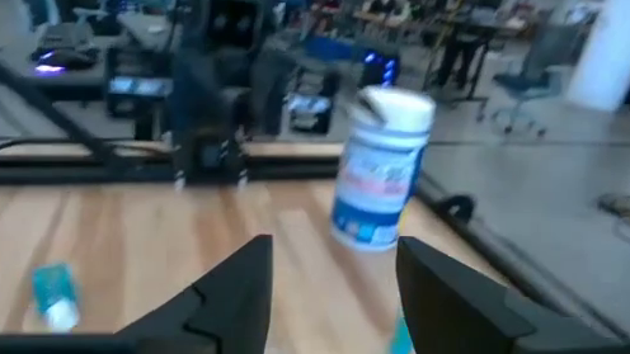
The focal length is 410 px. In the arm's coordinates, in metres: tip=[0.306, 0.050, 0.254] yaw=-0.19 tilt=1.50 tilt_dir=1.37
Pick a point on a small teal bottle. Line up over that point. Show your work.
Small teal bottle: at (55, 287)
Spot straight below the gripper: below the image
Offset right in the image ≈ -0.236 m
Offset up in the image ≈ 0.250 m
Image right, in the arm's axes = (cos(yaw), sin(yaw)) = (cos(-0.19), sin(-0.19)) = (0.982, -0.189)
Image up, in the arm's axes = (-sin(yaw), cos(yaw)) = (0.189, 0.982)
Move = offset right * image right + offset up * image up = -0.236 * (0.982, -0.189) + 0.250 * (0.189, 0.982) = (-0.185, 0.290) m
Target = tip + move = (0.306, 0.050) + (-0.185, 0.290) = (0.121, 0.340) m
Distance to move = sqrt((-0.185)^2 + 0.290^2) = 0.344 m
Already lined up (within 0.02 m)? 0.344 >= 0.02, so no
